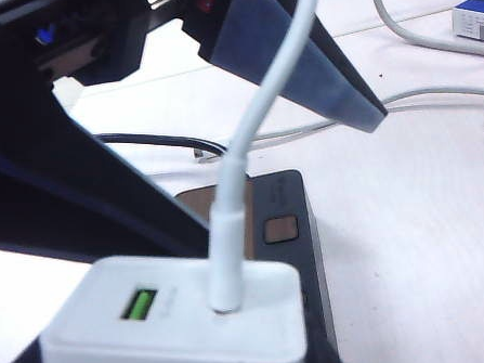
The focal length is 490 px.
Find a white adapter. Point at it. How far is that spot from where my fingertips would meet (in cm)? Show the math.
Where the fingertips would meet: at (183, 323), depth ≈ 9.6 cm
White adapter: at (138, 328), depth ≈ 8.3 cm
Forward = object depth − fingertip depth = 8.3 − 9.6 = -1.3 cm
Right of the fingertips ≈ -0.6 cm
Down from the fingertips ≈ -0.4 cm
Total distance = √(forward² + right² + down²) = √((-1.3)² + (-0.6)² + (-0.4)²) = 1.5 cm
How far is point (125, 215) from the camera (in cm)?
10.1
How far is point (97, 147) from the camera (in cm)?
10.6
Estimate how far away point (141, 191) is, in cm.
10.5
